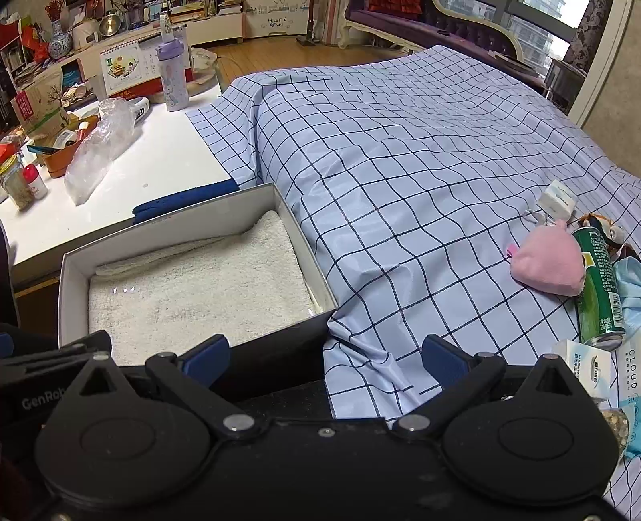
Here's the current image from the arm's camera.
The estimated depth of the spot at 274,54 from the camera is 175.4 centimetres.
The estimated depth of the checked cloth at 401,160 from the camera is 37.3 centimetres.
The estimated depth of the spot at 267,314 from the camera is 36.9 centimetres.
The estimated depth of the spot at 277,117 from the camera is 46.0 centimetres.
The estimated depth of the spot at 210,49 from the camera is 181.6 centimetres.
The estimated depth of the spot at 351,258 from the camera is 29.3 centimetres.
